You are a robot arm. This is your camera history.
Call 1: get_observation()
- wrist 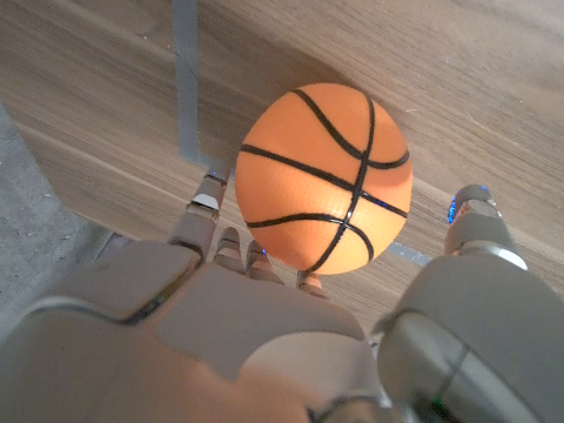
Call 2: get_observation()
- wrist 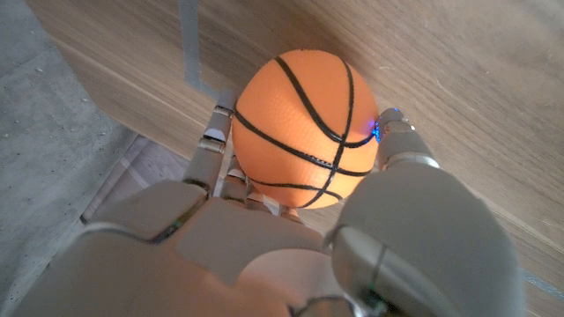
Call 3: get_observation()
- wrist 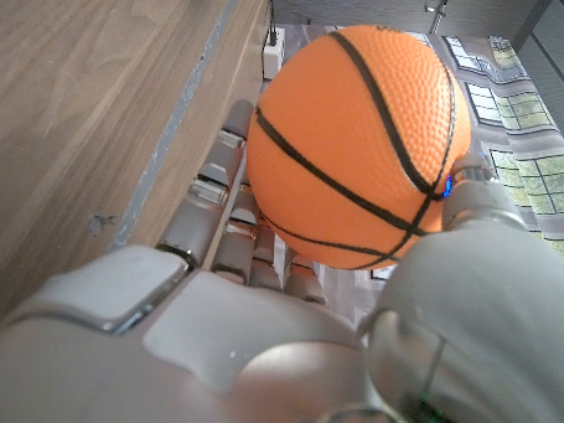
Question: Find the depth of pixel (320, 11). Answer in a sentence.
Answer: It's about 180.8 cm away.

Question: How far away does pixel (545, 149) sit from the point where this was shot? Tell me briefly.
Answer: 70.4 cm.

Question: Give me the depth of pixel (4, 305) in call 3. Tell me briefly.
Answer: Depth: 15.4 cm.

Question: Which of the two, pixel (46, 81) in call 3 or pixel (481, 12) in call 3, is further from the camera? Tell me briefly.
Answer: Pixel (481, 12) in call 3.

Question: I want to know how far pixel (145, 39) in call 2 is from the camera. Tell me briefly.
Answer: Looks like 22.2 cm.

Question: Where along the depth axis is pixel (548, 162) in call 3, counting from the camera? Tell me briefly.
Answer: 68.4 cm or so.

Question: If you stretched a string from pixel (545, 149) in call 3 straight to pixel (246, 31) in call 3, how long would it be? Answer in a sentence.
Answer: That's roughly 81.5 cm.

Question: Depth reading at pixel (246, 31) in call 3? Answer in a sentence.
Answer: Pixel (246, 31) in call 3 sits about 59.8 cm away.

